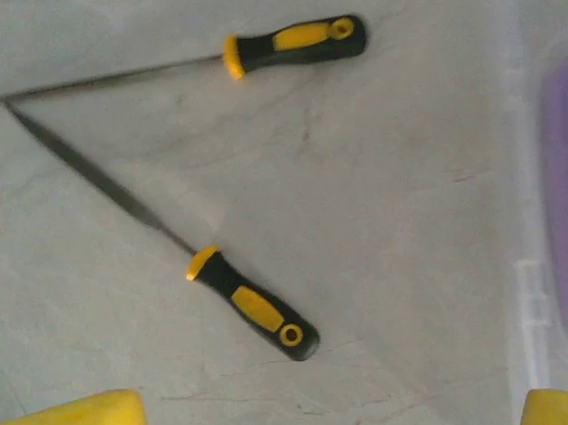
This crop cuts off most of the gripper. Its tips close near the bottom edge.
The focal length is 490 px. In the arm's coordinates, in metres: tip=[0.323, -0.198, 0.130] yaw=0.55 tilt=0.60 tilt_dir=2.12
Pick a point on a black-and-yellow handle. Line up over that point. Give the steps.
Black-and-yellow handle: pixel (277, 321)
Spot straight below the gripper: (332, 357)
Offset right in the picture ≈ -0.021 m
Offset up in the picture ≈ 0.015 m
Picture right, in the arm's axes = (cos(yaw), sin(yaw)) = (cos(0.55), sin(0.55)) = (0.853, 0.523)
Picture up, in the arm's axes = (-sin(yaw), cos(yaw)) = (-0.523, 0.853)
Move = offset right × picture right + offset up × picture up = -0.021 × (0.853, 0.523) + 0.015 × (-0.523, 0.853) = (-0.026, 0.002) m
Target = tip + move = (0.323, -0.198) + (-0.026, 0.002) = (0.297, -0.196) m
Length of the move = √((-0.026)² + 0.002²) = 0.026 m
Lined up before the move (within 0.02 m)? 0.026 ≥ 0.02, so no
